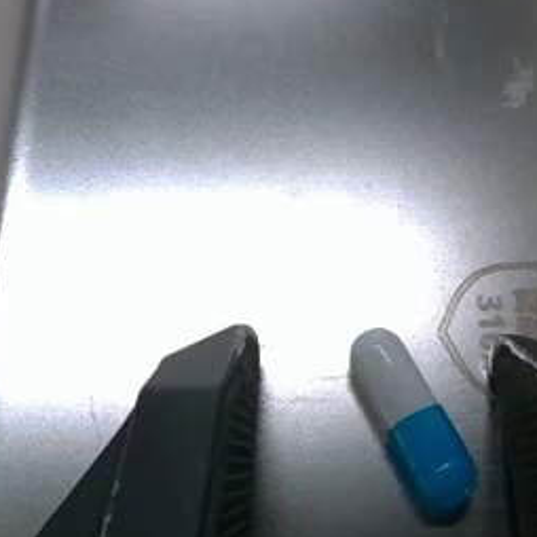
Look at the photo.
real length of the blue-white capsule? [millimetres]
25mm

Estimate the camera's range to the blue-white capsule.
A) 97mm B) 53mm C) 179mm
A

